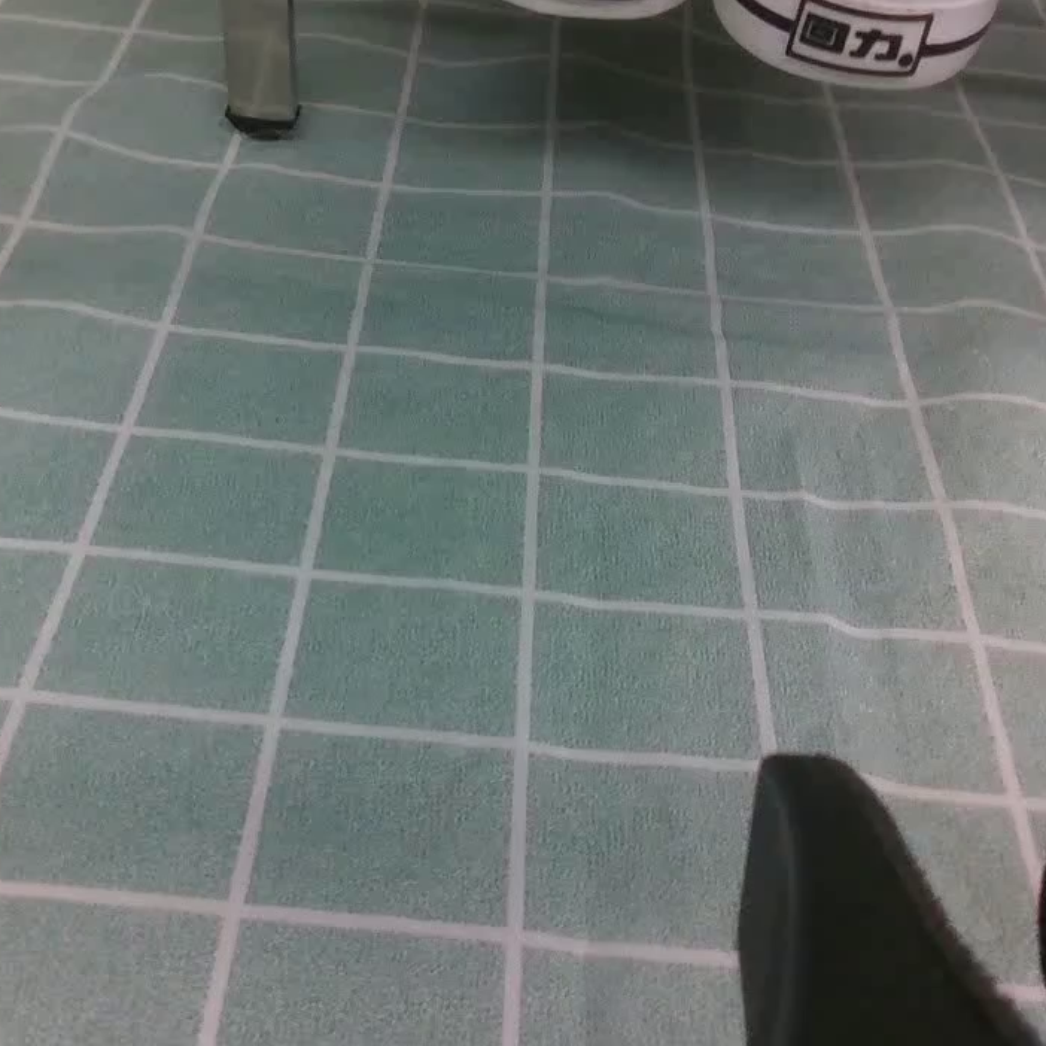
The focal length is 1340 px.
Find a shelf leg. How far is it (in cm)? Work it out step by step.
Pixel: (261, 49)
Opposite edges: (224, 57), (295, 54)
Size in the image = √((295 − 224)² + (57 − 54)²) = 71 px
True size ≈ 2.1 cm
Depth = focal length × true size / size in the image = 1340 × 2.1 / 71 = 39.6 cm
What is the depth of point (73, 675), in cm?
26.6
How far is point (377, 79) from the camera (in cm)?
44.1
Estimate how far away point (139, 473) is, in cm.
30.8
